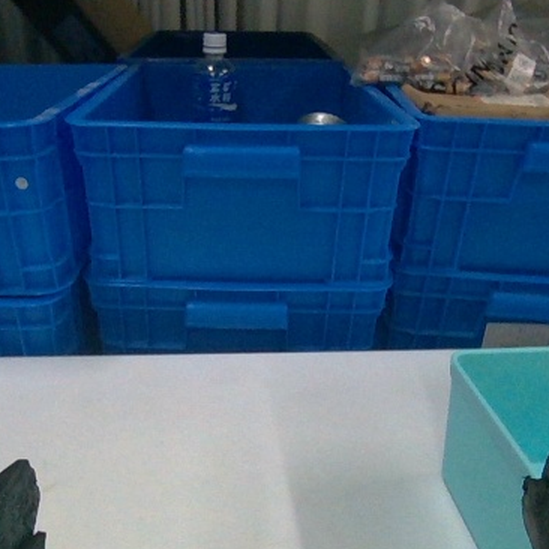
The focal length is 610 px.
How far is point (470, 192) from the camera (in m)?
0.601
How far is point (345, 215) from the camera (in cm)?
57.6
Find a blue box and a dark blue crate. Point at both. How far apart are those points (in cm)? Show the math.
Blue box: at (269, 197), depth ≈ 56.4 cm
Dark blue crate: at (512, 195), depth ≈ 59.8 cm
Gap in the image plane ≈ 24.2 cm
Depth gap = 59.8 - 56.4 = 3.4 cm
Total distance = sqrt(gap in the image plane^2 + depth gap^2) = sqrt(24.2^2 + 3.4^2) = 24.4 cm
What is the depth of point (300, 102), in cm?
90.2
